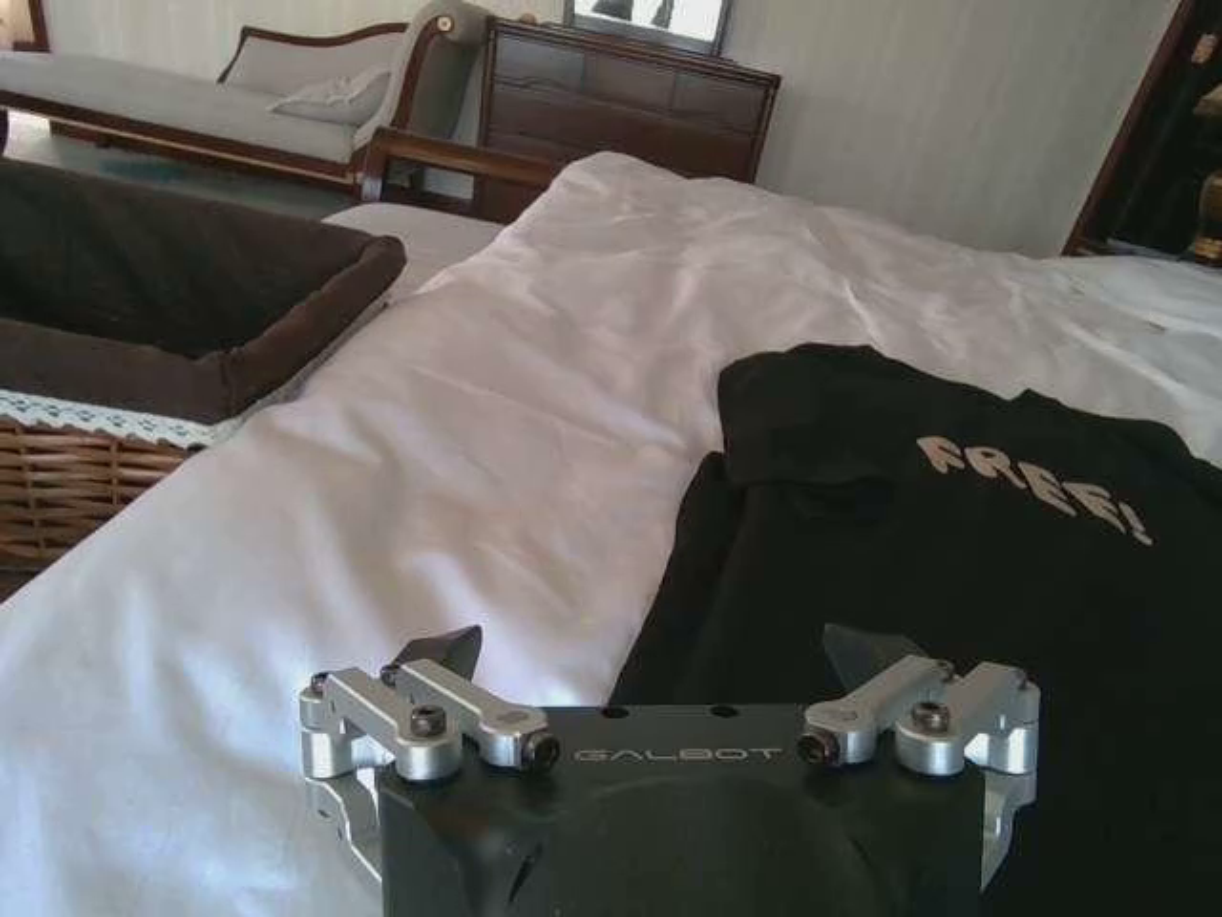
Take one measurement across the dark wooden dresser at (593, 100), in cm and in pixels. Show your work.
Real size ≈ 109.1 cm
Edges: (486, 81), (766, 132)
Size in pixels = √((766 - 486)² + (132 - 81)²) = 285 px
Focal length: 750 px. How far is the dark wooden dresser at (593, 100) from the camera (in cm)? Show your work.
Distance from the camera = focal length × real size / size in pixels = 750 × 109.1 / 285 = 287.1 cm
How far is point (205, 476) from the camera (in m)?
0.33
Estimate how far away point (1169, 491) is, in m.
0.57
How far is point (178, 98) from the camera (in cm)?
271.1
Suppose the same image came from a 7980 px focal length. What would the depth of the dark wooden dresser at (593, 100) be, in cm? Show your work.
Distance from the camera = focal length × real size / size in pixels = 7980 × 109.1 / 285 = 3054.8 cm
